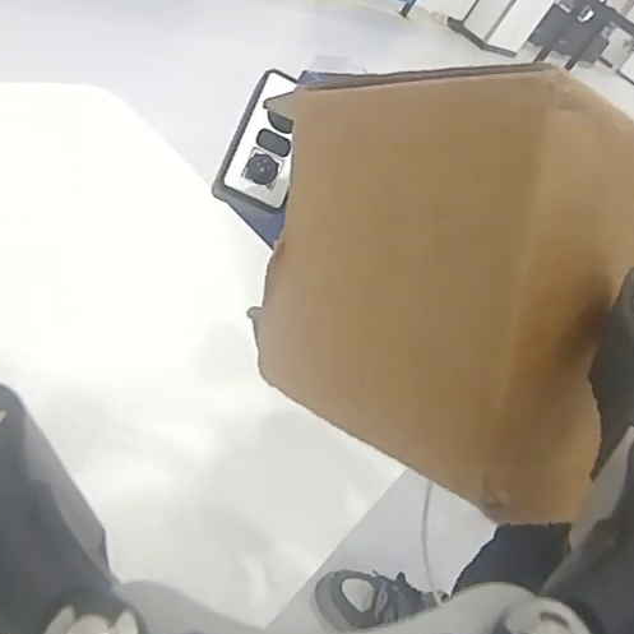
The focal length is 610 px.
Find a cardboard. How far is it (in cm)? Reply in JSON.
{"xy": [468, 218], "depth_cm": 12.7}
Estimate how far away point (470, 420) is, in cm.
12.5
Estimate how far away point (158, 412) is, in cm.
46.5
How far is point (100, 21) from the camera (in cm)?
262.6
